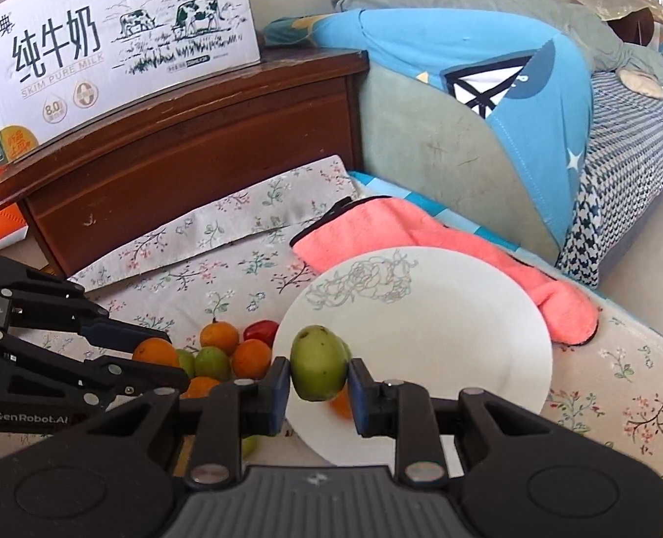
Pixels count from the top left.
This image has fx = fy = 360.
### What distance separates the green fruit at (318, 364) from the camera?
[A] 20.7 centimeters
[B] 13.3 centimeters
[B]

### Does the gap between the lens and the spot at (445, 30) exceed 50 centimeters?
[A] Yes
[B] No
[B]

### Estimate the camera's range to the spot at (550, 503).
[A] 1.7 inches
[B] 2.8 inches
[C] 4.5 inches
[A]

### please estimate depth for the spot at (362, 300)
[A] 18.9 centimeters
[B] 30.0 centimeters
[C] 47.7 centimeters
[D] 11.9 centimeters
[B]

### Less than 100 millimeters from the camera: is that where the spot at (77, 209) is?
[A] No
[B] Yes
[A]

